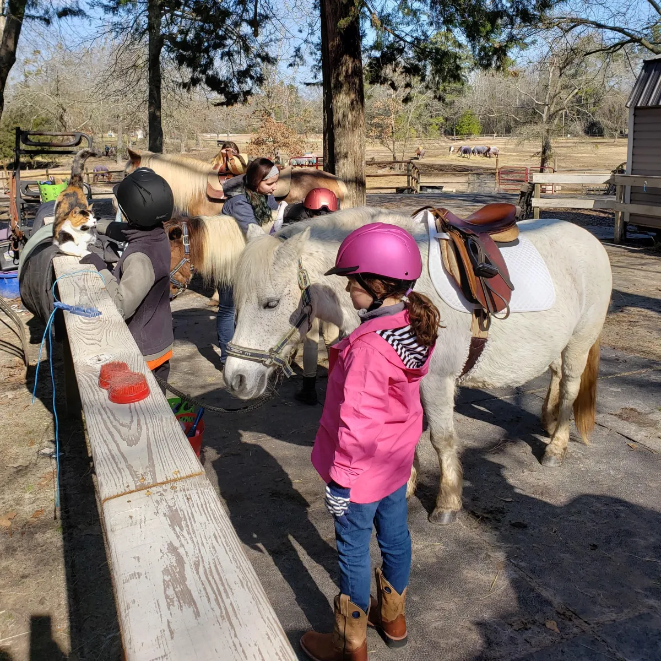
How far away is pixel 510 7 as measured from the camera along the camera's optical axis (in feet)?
26.0

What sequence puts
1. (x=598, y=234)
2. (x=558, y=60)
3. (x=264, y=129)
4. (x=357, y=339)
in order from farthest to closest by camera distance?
1. (x=264, y=129)
2. (x=558, y=60)
3. (x=598, y=234)
4. (x=357, y=339)

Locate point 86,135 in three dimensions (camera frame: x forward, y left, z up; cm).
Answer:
(604, 264, 211)

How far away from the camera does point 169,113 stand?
2280 cm

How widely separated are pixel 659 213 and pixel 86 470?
11.7m

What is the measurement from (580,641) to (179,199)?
24.6ft

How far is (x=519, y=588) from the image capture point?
2.67 metres

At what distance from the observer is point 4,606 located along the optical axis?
2594 mm

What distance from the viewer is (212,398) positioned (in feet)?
16.5

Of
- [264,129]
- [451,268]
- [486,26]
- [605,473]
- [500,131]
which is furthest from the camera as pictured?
[500,131]

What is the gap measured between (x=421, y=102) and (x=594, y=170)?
1366cm

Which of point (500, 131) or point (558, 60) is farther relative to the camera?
point (500, 131)

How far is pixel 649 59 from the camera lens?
13062 mm

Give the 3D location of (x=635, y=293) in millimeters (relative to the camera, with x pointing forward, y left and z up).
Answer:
(8125, -4450, 542)

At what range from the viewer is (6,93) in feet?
143

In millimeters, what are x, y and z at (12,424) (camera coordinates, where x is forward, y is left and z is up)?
(4516, 2576, -760)

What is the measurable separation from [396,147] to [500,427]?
47648 mm

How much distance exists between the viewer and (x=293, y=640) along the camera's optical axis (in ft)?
7.74

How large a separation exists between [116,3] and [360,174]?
6328mm

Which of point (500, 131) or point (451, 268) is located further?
point (500, 131)

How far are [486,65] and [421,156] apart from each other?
37301mm

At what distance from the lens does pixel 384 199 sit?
59.7ft

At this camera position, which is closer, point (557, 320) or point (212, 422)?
point (557, 320)
